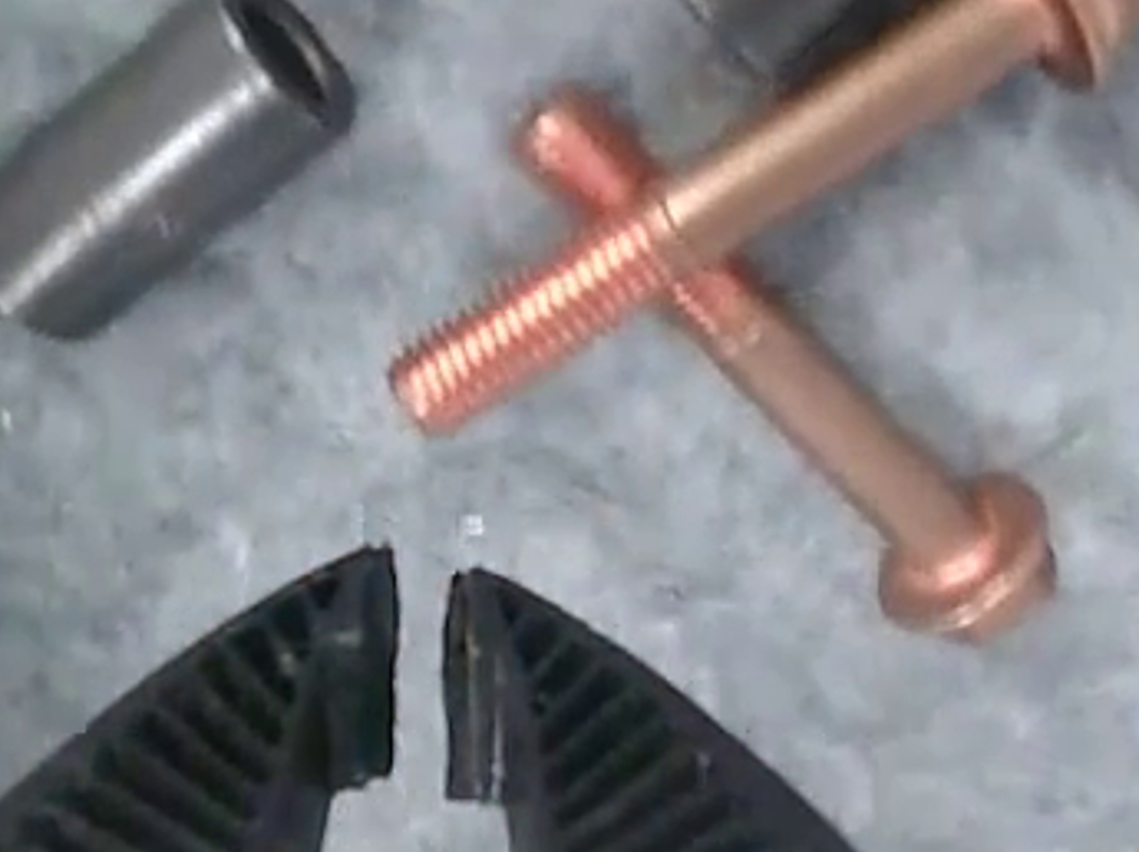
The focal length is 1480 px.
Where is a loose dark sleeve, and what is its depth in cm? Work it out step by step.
Location: (153, 150)
Opposite edges: (86, 84), (212, 236)
Span in pixels = √((212 − 86)² + (236 − 84)²) = 197 px
Actual span ≈ 1.7 cm
Distance from the camera = focal length × actual span ÷ span in pixels = 1480 × 1.7 ÷ 197 = 12.8 cm
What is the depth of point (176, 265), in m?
0.14
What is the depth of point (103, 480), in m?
0.16
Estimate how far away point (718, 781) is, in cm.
10.3
